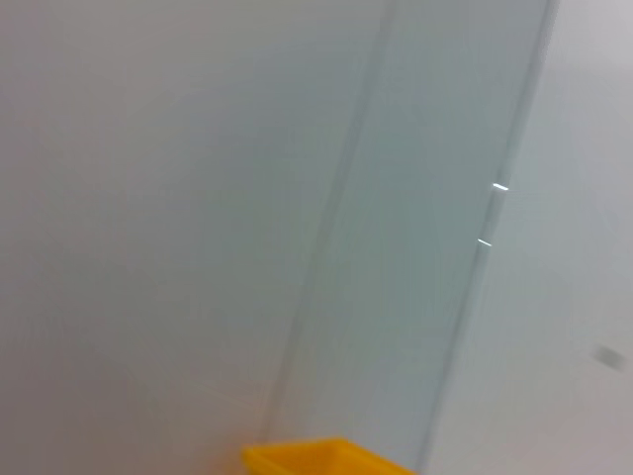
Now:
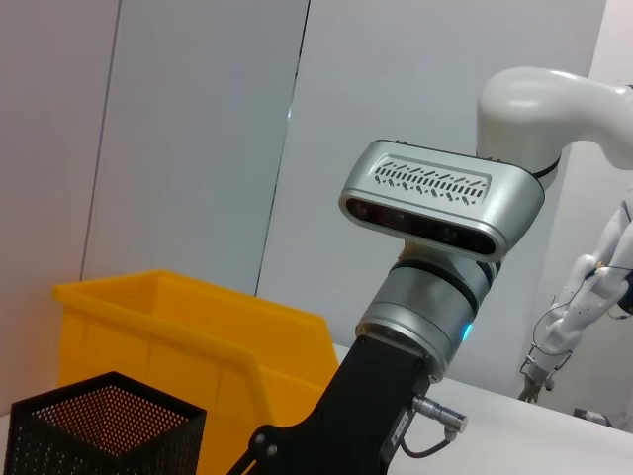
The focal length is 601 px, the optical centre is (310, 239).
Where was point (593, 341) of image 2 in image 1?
out of view
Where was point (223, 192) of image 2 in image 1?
[404, 357]
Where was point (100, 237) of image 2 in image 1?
[289, 398]
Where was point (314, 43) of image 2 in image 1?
[504, 211]
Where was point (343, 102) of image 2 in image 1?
[535, 272]
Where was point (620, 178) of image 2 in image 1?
out of view
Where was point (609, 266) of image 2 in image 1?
out of view
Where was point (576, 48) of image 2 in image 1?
out of view
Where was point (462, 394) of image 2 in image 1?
out of view
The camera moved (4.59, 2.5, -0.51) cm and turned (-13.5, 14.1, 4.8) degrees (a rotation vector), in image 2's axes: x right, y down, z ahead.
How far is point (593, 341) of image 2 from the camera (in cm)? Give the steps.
Same point in image 1: out of view, so can't triangulate
Depth by eye ≈ 237.8 cm
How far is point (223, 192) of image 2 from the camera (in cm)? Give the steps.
Same point in image 1: (404, 357)
Lens distortion: small
Without the rotation = (404, 357) rotated by (13.5, -14.1, -4.8) degrees = (258, 211)
Parallax in x = 258 − 223 = 35 px
Pixels from centre = 258 − 310 = -52 px
Depth = (focal length × move right − pixels from centre × move ahead) / parallax = (601 × 4.59 − (-52) × (-0.51)) / 35 = (2758.59 − 26.52) / 35 = 2732.07 / 35 = 78.1 cm
